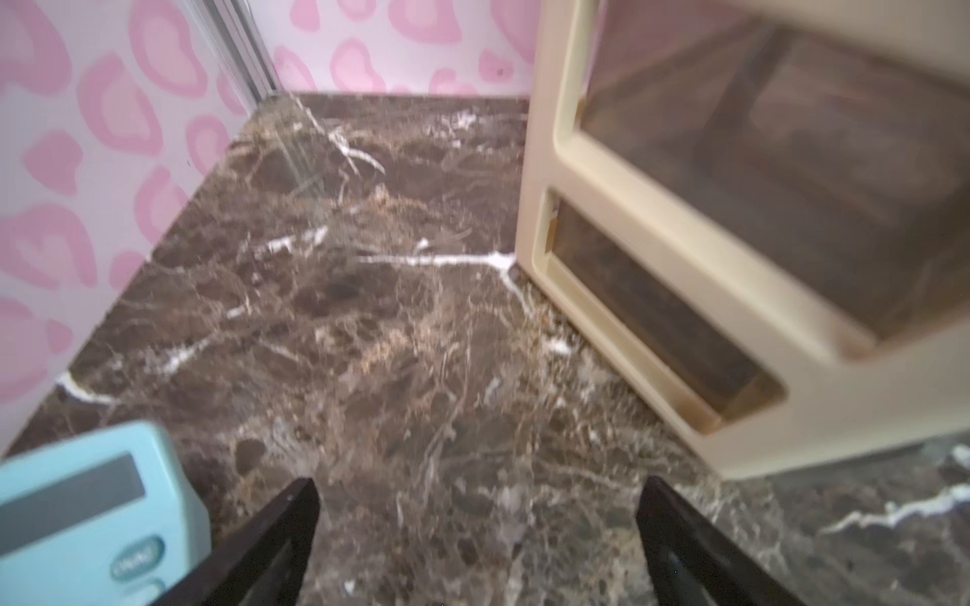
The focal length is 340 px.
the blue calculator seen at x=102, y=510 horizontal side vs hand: Left
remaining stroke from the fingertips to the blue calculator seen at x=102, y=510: 22 mm
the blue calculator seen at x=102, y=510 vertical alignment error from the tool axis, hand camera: Down 41 mm
